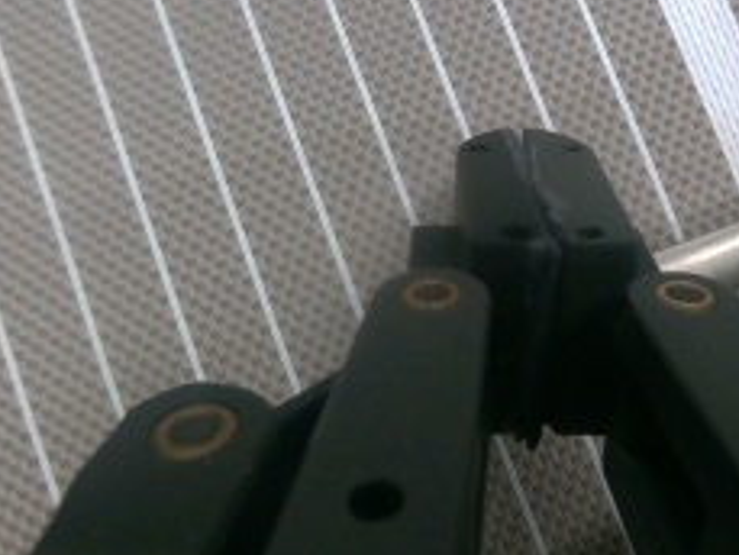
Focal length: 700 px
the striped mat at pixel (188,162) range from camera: 4.2 inches
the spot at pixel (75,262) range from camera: 4.2 inches
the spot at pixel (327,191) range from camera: 4.1 inches
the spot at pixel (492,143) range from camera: 4.0 inches
